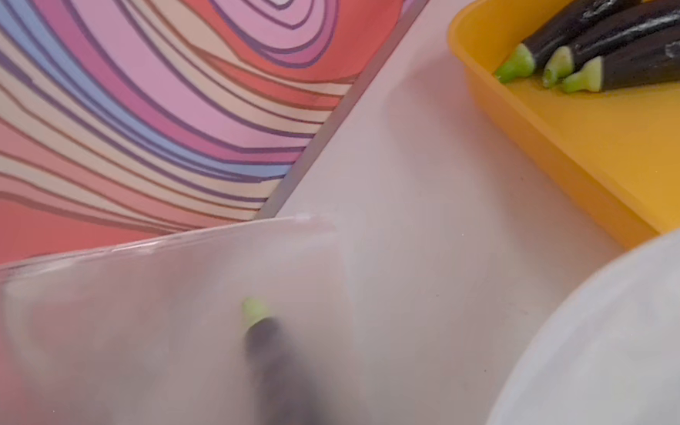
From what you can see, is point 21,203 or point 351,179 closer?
point 21,203

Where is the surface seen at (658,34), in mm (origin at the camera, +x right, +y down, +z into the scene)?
(266, -140, 387)

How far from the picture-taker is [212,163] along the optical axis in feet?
1.494

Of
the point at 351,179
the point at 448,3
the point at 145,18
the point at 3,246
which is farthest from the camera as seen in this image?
the point at 448,3

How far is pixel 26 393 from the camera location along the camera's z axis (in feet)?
1.169

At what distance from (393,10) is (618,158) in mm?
341

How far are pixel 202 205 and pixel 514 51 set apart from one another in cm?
30.0

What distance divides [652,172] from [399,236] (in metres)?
0.198

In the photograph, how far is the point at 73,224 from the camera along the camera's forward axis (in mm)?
378

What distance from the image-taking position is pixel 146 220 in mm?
419

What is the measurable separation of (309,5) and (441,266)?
282 mm

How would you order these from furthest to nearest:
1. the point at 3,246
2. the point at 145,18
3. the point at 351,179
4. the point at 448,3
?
the point at 448,3, the point at 351,179, the point at 145,18, the point at 3,246

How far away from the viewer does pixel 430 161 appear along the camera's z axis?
43.8cm

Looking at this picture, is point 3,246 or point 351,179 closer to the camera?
point 3,246

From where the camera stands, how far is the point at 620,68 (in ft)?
1.301

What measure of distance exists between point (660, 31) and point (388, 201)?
265 mm

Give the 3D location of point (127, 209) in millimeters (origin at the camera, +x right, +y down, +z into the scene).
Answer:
(-145, -2, 406)

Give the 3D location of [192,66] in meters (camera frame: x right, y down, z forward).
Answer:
(-0.108, -0.105, 0.427)

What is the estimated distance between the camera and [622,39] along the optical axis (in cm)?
40.6

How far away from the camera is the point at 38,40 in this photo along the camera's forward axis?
0.345m

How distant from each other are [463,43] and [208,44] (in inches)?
8.14

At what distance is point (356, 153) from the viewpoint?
475mm

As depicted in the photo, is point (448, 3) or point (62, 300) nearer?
point (62, 300)
